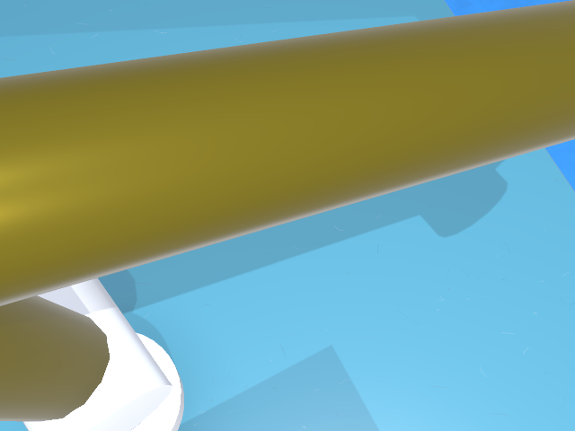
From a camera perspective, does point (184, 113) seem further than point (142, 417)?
No

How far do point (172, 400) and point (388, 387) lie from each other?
143 millimetres

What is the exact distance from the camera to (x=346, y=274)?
0.486 m

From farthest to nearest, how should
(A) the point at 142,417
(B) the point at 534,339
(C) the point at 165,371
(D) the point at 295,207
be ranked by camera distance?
1. (B) the point at 534,339
2. (C) the point at 165,371
3. (A) the point at 142,417
4. (D) the point at 295,207

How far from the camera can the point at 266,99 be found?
0.159m

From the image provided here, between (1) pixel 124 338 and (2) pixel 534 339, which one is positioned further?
(2) pixel 534 339

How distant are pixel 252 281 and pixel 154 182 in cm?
34.0

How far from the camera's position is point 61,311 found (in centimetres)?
27.1

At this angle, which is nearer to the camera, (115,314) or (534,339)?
(115,314)

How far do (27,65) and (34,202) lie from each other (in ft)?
1.474

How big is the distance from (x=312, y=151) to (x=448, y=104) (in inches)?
1.78

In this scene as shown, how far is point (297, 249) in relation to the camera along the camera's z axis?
0.492 meters

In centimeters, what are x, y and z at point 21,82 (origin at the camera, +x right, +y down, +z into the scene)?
(-5.5, -2.8, 14.3)

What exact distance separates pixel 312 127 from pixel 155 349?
29.3 centimetres

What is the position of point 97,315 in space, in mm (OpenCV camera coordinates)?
(-87, 46, 314)

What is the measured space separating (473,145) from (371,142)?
0.132ft

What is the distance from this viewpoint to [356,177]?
6.99 inches

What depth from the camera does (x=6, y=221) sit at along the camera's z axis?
0.428ft

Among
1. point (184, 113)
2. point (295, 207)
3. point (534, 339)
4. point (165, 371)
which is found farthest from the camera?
point (534, 339)

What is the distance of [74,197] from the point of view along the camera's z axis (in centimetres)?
13.6

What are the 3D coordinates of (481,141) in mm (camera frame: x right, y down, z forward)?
(56, -21, 199)

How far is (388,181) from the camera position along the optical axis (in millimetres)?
188

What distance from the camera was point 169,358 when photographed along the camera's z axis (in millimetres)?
425
